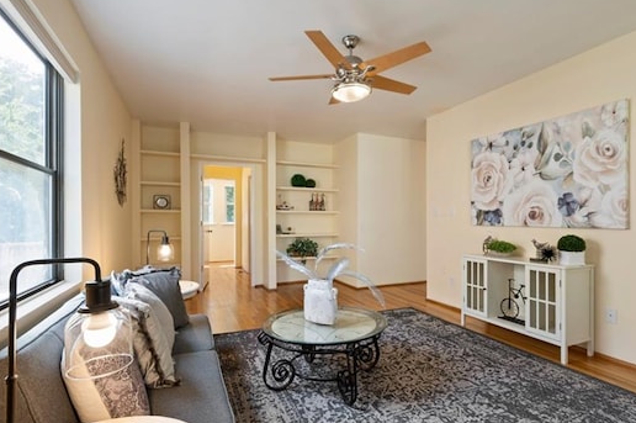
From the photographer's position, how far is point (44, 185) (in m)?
2.11

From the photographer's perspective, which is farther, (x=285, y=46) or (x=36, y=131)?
(x=285, y=46)

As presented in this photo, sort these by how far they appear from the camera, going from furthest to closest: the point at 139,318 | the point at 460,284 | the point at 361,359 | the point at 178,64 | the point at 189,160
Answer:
the point at 189,160
the point at 460,284
the point at 178,64
the point at 361,359
the point at 139,318

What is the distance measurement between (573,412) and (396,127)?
4.01m

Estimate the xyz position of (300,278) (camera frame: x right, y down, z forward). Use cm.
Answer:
(-31, 120, 601)

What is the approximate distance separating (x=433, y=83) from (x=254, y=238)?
12.4 ft

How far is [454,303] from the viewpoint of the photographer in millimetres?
4030

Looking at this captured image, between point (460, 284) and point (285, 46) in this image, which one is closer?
point (285, 46)

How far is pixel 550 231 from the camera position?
9.72ft

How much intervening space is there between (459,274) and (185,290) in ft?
9.94

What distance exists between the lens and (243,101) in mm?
3980

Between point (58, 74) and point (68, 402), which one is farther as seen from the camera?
point (58, 74)

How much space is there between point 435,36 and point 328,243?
4.29 m

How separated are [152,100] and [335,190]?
316 centimetres

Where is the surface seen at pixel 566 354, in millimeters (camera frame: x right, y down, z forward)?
(1934, 1111, 2476)

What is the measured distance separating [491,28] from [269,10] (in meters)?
1.59

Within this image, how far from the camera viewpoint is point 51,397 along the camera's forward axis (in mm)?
1091

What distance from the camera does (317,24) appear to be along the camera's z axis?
2.37 metres

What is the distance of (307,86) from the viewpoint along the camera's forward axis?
137 inches

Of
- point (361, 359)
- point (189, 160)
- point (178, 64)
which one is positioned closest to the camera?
point (361, 359)

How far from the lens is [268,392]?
7.14 feet

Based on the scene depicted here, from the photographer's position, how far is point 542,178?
3.02 m

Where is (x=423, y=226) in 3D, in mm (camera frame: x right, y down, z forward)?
(1858, 259, 5748)
